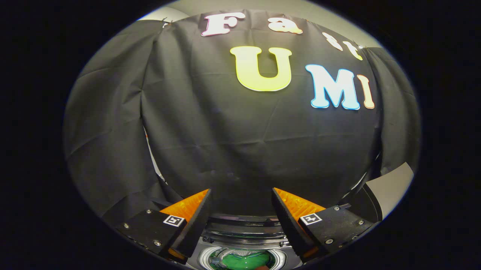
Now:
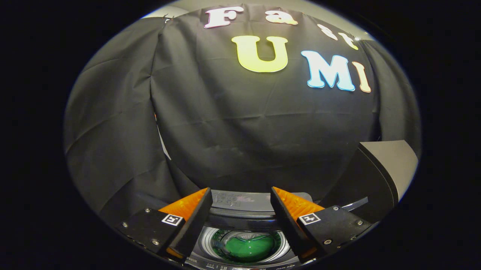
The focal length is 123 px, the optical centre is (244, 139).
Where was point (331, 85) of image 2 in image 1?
[336, 105]
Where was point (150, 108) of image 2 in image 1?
[141, 128]
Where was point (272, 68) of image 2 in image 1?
[274, 86]
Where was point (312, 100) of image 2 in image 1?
[315, 122]
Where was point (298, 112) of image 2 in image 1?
[300, 136]
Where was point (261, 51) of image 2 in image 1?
[262, 66]
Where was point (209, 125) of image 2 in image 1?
[203, 150]
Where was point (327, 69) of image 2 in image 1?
[332, 86]
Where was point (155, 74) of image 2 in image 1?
[146, 88]
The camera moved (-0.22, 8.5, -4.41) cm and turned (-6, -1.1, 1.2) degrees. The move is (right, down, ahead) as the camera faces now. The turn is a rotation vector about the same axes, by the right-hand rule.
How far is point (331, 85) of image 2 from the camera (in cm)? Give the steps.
In image 1: (336, 105)
Lens distortion: too large to triangulate
Depth ≈ 53.5 cm
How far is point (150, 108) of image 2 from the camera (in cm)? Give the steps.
In image 1: (141, 128)
Lens distortion: too large to triangulate
Depth ≈ 47.7 cm
